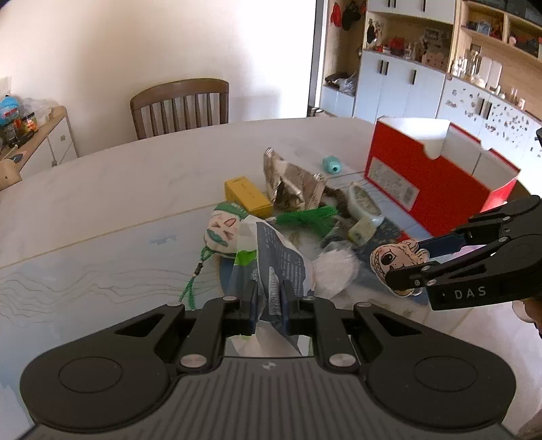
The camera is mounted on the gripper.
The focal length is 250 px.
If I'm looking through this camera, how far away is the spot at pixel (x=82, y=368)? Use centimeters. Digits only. 4.5
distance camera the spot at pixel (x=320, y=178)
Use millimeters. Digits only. 354
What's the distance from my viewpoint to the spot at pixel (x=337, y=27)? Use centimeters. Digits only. 226.9
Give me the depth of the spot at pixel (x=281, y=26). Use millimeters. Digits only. 982
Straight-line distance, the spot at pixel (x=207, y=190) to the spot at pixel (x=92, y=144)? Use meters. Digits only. 1.004
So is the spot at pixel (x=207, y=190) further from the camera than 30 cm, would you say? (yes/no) Yes
